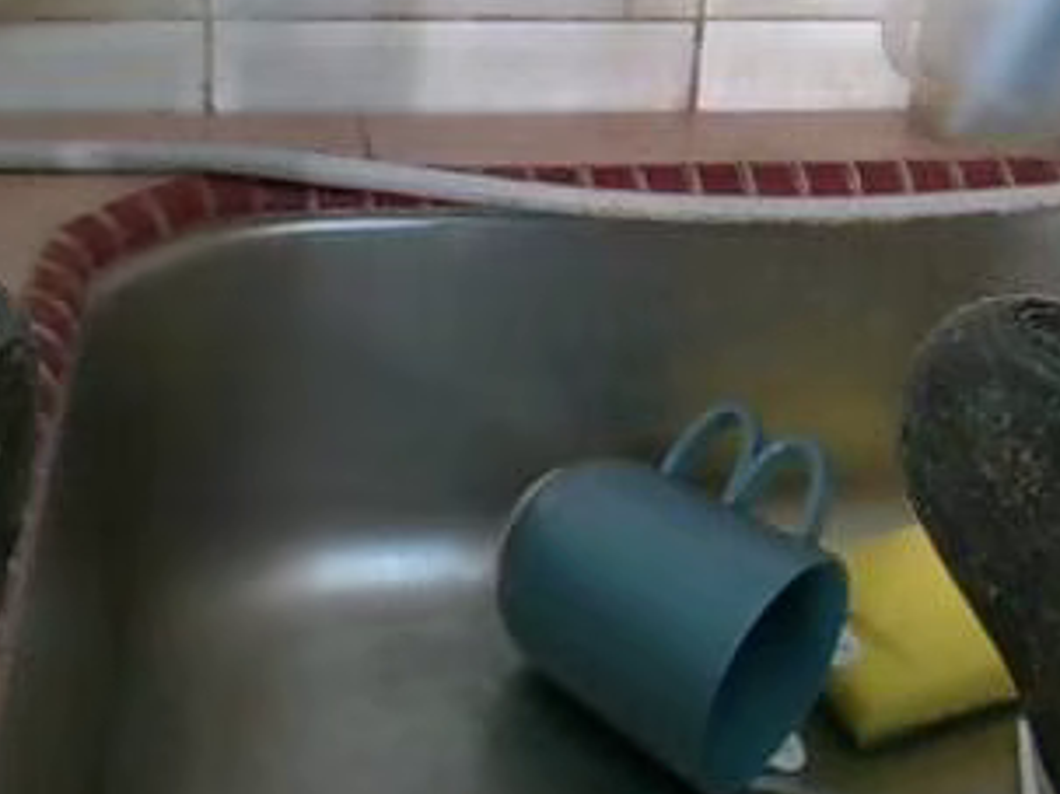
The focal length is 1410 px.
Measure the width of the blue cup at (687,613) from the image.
10.5 cm
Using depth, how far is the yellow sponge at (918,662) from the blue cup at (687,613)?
10.0 cm
